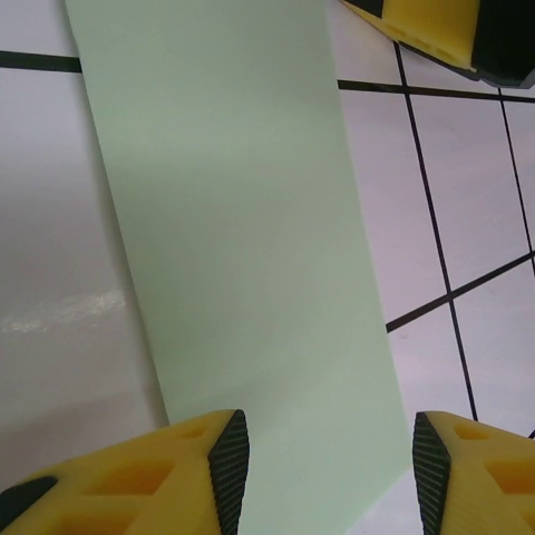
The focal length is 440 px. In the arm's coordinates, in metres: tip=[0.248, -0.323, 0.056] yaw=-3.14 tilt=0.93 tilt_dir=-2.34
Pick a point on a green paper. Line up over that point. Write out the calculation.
Green paper: pixel (213, 97)
Going straight down, the gripper lands at: (217, 405)
Gap right in the image ≈ -0.007 m
Gap up in the image ≈ 0.093 m
Image right, in the arm's axes = (cos(yaw), sin(yaw)) = (cos(-3.14), sin(-3.14)) = (-1.000, -0.002)
Image up, in the arm's axes = (-sin(yaw), cos(yaw)) = (0.002, -1.000)
Move = gap right × image right + gap up × image up = -0.007 × (-1.000, -0.002) + 0.093 × (0.002, -1.000) = (0.007, -0.093) m
Target = tip + move = (0.248, -0.323) + (0.007, -0.093) = (0.255, -0.416) m
Length of the move = √(0.007² + (-0.093)²) = 0.093 m
Lined up to begin with (within 0.02 m)? 0.093 ≥ 0.02, so no
